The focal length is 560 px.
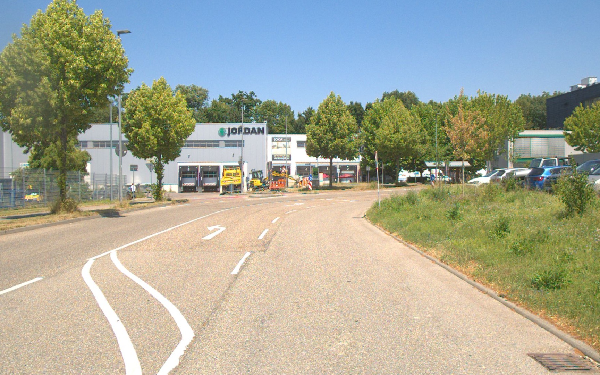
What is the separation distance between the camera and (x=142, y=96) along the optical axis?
3559 centimetres

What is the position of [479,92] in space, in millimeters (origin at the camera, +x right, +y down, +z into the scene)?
(18317, -9203, 56747)

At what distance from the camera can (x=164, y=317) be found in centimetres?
635

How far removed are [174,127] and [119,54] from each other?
1468 centimetres

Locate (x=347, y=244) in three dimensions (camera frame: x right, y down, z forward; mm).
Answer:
(1172, 1341, 13786)

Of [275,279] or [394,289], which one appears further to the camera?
[275,279]

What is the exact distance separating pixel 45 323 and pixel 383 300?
158 inches

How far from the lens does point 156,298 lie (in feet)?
24.2

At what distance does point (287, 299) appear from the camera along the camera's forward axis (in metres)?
7.36

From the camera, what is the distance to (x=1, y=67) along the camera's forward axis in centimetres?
1899

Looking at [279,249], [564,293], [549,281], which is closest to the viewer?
[564,293]

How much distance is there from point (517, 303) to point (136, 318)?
459cm

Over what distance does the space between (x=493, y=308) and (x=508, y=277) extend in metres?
1.61

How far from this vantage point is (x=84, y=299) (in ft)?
23.8

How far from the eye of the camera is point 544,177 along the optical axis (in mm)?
25347

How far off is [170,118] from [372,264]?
26529 millimetres

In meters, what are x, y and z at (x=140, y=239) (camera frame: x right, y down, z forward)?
(-4.09, 1.28, 14.45)

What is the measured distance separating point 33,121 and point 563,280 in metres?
17.3

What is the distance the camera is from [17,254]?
1143 centimetres

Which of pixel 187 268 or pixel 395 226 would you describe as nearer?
pixel 187 268

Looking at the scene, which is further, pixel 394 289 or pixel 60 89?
pixel 60 89

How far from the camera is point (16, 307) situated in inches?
267

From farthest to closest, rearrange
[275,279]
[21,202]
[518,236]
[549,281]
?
[21,202] > [518,236] > [275,279] > [549,281]
